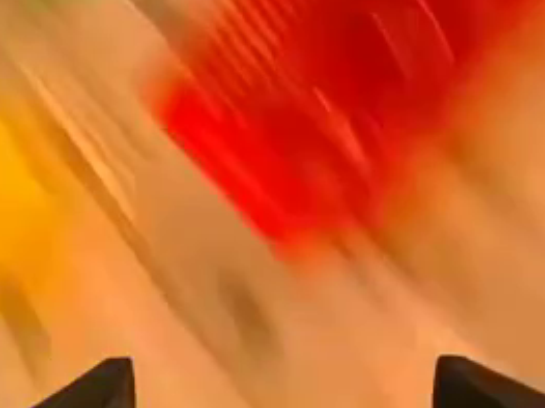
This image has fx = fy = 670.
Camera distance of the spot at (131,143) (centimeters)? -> Somewhere near 37.9 cm.
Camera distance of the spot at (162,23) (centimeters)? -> Somewhere near 38.0 cm.
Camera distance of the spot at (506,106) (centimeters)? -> Somewhere near 26.6 cm.
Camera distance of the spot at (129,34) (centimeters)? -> Somewhere near 39.4 cm.
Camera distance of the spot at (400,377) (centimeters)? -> Somewhere near 26.9 cm.
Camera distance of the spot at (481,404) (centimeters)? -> Somewhere near 8.7 cm.
